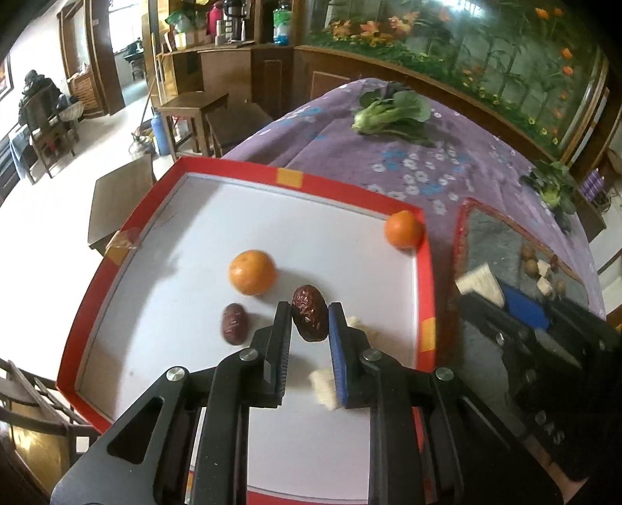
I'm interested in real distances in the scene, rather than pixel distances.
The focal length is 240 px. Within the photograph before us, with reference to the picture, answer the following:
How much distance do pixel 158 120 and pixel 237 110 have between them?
709mm

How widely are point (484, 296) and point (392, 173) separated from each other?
0.237m

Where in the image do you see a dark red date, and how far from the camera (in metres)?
[310, 317], 0.118 metres

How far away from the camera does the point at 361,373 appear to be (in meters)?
0.074

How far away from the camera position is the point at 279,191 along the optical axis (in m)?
0.235

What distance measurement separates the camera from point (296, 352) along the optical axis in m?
0.153

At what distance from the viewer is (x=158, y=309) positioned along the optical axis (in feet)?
0.509

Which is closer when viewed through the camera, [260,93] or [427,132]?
[427,132]

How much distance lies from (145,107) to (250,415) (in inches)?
90.00

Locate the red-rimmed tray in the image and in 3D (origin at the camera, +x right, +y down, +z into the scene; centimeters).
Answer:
(350, 190), at (4.0, -6.0, 22.1)

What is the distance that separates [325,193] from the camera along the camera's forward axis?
228 millimetres

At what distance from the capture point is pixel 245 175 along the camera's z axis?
9.07 inches

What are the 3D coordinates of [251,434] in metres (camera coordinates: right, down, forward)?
(-0.036, 0.116, 0.118)

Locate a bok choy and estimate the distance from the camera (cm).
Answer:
[393,112], 34.8 cm

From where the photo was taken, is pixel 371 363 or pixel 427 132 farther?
pixel 427 132

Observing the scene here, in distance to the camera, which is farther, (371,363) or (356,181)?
(356,181)

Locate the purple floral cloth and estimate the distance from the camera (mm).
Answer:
(428, 171), 321 mm

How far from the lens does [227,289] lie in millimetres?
173

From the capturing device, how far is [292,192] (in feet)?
0.766

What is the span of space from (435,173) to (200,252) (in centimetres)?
34.3

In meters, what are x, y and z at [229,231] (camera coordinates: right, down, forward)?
(-0.069, -0.019, 0.203)
